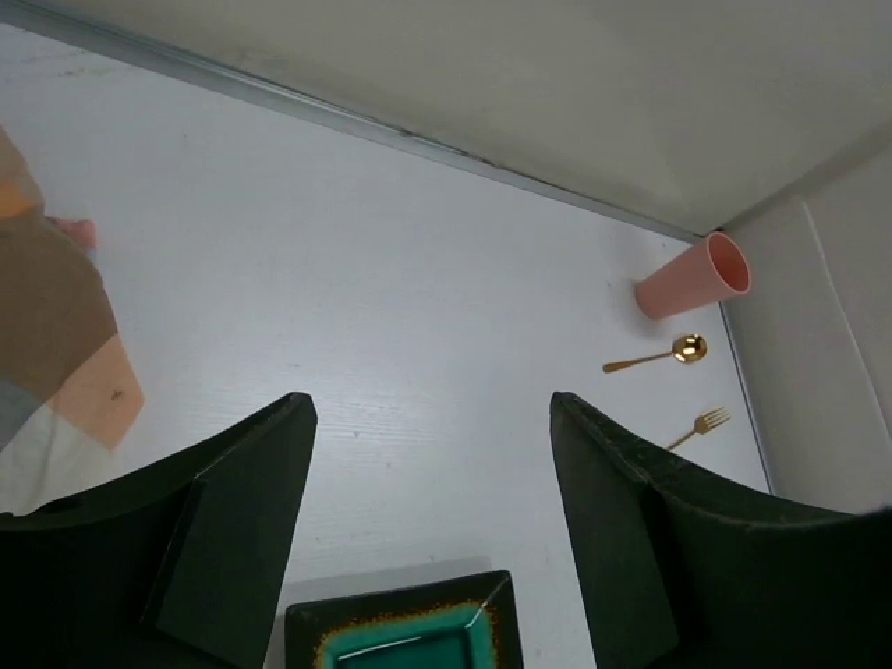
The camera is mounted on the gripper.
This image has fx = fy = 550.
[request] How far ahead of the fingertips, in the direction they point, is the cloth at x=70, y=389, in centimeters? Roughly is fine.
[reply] Approximately 11 cm.
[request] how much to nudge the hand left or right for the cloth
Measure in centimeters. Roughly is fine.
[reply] 23 cm to the left.
